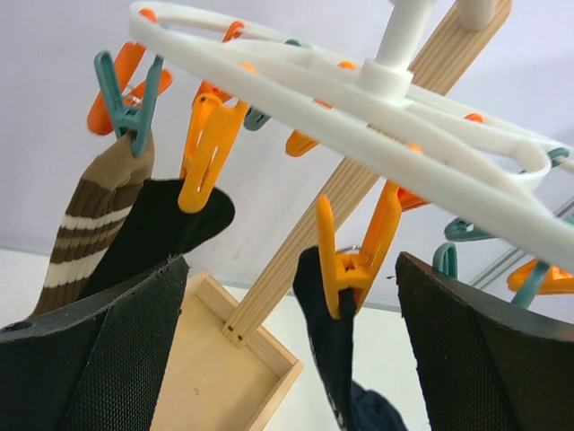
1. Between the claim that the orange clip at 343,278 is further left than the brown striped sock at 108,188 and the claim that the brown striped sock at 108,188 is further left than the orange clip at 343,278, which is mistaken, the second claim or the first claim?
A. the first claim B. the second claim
A
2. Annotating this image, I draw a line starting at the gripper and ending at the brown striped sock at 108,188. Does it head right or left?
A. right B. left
B
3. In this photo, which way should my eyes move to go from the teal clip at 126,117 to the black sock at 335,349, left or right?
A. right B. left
A
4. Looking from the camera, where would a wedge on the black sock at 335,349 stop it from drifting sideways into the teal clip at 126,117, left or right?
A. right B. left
B
